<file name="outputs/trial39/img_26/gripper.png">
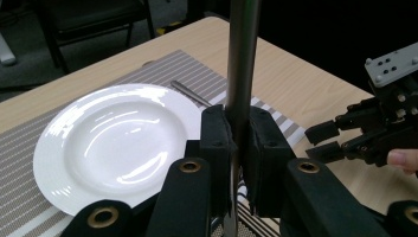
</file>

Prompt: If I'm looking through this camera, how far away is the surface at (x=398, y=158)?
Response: 25 centimetres.

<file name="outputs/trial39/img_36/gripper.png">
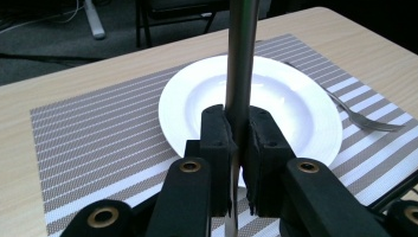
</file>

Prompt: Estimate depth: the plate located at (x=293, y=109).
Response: 33 centimetres.

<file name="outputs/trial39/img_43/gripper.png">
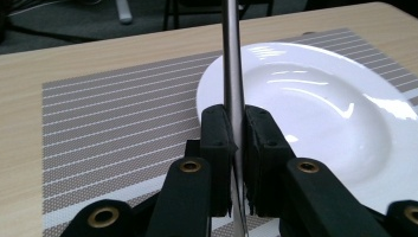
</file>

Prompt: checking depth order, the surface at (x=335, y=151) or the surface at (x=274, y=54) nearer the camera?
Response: The surface at (x=335, y=151).

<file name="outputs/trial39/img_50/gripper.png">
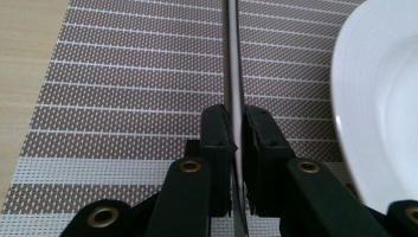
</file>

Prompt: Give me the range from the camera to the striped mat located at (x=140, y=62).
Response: 14 centimetres.

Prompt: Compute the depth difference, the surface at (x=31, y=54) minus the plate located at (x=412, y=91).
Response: -2 centimetres.

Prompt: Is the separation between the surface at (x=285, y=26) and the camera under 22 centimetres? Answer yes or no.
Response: Yes.

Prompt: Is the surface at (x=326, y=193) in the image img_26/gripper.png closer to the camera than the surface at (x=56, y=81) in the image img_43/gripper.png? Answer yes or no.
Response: Yes.

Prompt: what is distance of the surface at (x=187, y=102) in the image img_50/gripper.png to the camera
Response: 13 centimetres.

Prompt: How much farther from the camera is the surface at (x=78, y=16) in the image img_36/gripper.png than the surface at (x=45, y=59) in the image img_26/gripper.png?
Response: 26 centimetres.

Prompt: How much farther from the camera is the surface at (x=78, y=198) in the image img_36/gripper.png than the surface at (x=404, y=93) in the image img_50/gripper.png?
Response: 10 centimetres.

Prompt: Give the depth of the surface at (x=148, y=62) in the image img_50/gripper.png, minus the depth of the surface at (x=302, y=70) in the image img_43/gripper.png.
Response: -15 centimetres.

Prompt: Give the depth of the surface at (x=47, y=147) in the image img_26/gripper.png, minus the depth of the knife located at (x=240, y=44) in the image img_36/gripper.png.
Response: 23 centimetres.

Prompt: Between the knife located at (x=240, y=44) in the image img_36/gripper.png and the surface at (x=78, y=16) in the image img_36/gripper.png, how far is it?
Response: 200 centimetres.

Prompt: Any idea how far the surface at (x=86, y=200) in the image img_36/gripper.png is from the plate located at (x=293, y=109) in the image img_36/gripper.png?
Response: 26 centimetres.

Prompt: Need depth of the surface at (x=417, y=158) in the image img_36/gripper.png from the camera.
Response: 31 centimetres.

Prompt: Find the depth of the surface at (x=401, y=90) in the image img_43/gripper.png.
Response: 32 centimetres.

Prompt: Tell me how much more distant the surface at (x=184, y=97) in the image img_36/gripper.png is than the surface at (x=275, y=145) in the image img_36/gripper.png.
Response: 23 centimetres.

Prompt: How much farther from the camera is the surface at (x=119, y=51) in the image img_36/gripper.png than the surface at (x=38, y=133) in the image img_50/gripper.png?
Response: 137 centimetres.

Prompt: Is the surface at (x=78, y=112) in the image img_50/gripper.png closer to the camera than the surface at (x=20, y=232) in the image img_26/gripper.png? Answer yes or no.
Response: Yes.

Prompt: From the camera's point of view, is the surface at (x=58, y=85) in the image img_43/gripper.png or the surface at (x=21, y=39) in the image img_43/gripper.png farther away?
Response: The surface at (x=21, y=39) in the image img_43/gripper.png.

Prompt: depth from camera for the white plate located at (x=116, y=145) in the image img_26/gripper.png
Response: 35 centimetres.

